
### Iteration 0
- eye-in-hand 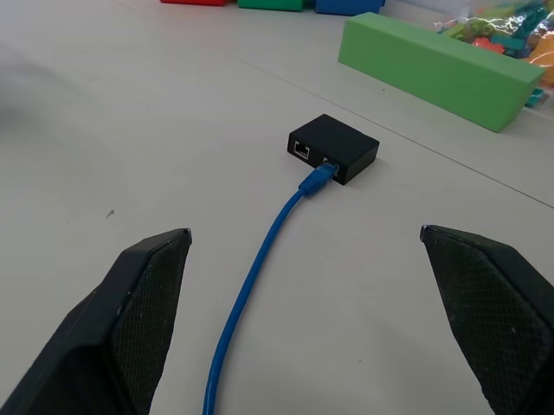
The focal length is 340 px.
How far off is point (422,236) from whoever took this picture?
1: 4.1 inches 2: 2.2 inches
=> 1
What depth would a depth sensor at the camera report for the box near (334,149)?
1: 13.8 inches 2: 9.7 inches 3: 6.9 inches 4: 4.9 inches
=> 2
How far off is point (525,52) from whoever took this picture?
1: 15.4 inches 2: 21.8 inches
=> 1
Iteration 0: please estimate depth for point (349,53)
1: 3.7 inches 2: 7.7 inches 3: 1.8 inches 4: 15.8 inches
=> 4

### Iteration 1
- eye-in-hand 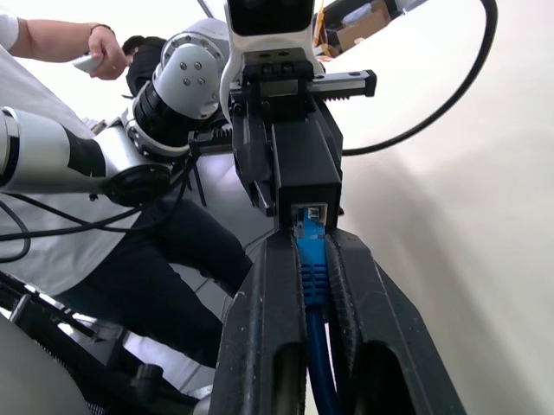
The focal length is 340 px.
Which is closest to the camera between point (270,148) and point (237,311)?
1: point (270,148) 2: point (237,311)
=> 2
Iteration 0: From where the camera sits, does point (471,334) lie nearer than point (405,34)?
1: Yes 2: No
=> 1
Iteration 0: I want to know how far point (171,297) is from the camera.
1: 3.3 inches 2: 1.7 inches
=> 1
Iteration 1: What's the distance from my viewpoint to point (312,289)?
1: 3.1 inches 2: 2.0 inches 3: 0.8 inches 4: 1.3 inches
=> 1
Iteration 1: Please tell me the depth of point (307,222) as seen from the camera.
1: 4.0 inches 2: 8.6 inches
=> 1
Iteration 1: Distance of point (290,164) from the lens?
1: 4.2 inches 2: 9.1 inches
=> 1
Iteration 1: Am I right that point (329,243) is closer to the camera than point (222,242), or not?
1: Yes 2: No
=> 1
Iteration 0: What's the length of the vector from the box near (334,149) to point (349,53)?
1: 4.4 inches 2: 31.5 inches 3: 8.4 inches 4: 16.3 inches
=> 3
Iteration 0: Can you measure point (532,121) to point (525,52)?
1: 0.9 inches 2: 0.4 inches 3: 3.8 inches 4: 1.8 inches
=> 3
